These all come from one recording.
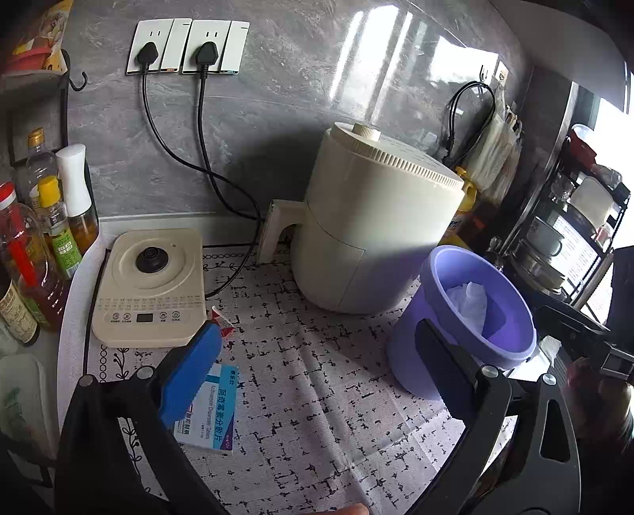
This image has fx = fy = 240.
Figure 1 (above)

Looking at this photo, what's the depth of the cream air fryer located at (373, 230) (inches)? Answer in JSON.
{"estimate_in": 11.2}
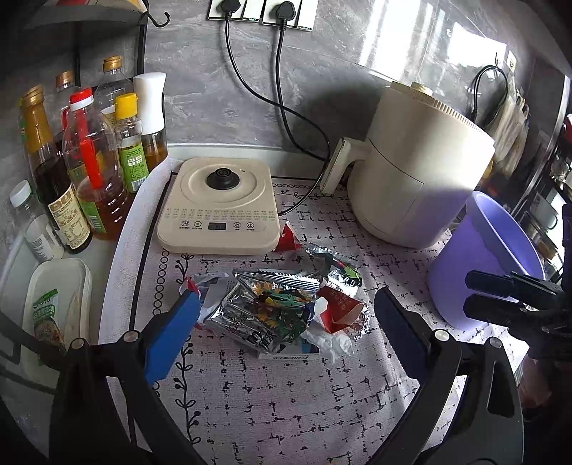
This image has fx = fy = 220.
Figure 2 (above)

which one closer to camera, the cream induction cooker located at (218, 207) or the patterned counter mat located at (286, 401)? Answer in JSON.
{"estimate": "patterned counter mat"}
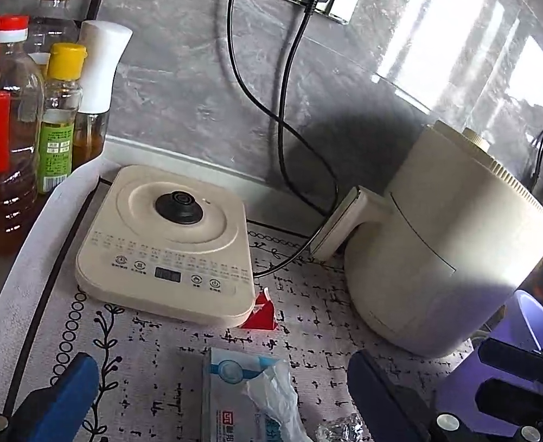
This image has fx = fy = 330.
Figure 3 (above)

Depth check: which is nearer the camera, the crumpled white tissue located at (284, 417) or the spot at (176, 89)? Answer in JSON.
{"estimate": "crumpled white tissue located at (284, 417)"}
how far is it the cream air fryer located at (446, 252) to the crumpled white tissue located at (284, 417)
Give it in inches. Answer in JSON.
{"estimate_in": 9.6}
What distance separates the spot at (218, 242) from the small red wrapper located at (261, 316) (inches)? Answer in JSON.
{"estimate_in": 3.8}
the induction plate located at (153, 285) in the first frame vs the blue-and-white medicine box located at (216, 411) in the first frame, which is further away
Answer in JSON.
{"estimate": "induction plate"}
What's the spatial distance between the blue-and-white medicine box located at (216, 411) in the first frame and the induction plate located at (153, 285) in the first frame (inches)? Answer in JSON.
{"estimate_in": 7.6}
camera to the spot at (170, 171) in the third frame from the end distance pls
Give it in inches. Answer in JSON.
{"estimate_in": 13.3}
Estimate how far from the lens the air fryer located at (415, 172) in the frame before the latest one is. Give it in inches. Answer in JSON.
{"estimate_in": 10.5}
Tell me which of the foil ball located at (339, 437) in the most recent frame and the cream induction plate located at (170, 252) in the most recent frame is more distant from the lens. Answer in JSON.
{"estimate": "cream induction plate"}
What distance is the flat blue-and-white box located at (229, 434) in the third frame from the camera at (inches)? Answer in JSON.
{"estimate_in": 7.7}
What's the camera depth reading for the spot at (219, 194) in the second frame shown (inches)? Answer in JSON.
{"estimate_in": 13.1}
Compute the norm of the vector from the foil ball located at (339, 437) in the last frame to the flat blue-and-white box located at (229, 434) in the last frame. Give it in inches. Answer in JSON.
{"estimate_in": 3.6}
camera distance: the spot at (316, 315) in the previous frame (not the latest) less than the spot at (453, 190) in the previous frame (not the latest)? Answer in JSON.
{"estimate": true}
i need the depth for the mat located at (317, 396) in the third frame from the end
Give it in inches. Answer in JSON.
{"estimate_in": 10.6}
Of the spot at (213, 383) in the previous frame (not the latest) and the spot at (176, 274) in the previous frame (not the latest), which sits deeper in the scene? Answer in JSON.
{"estimate": "spot at (176, 274) in the previous frame (not the latest)"}
